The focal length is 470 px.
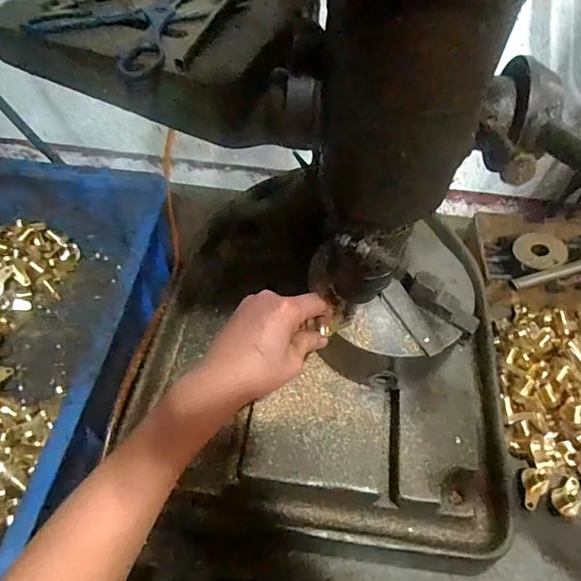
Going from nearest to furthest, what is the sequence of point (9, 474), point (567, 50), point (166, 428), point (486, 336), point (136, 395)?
point (166, 428)
point (9, 474)
point (136, 395)
point (486, 336)
point (567, 50)

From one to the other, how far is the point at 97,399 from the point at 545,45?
3.775 ft

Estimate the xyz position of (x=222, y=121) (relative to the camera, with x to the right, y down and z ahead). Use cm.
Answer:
(-6.3, -15.8, 44.0)

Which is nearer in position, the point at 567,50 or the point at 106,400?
the point at 106,400

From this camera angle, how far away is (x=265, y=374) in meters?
0.355

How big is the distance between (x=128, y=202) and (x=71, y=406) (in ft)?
0.881

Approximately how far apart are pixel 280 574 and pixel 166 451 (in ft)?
0.687

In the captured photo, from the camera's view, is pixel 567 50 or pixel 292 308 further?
pixel 567 50

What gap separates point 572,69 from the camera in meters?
1.060

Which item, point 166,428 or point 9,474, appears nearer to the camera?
point 166,428

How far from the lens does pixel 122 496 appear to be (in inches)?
11.59

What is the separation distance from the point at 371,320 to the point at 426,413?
0.363 ft

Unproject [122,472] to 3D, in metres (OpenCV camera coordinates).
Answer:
(-0.105, 0.113, 0.300)

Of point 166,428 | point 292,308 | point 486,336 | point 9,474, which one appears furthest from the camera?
point 486,336

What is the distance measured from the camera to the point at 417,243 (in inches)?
19.77

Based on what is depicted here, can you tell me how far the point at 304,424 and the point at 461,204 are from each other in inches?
45.88

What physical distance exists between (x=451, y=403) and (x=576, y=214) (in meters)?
1.212

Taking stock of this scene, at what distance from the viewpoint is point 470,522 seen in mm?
431

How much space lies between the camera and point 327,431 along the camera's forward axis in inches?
17.65

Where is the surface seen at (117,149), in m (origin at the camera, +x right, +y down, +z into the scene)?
(-0.522, -0.425, 1.435)

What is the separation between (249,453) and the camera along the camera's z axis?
0.435 meters

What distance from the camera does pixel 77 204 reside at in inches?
22.71

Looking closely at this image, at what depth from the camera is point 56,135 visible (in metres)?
1.400
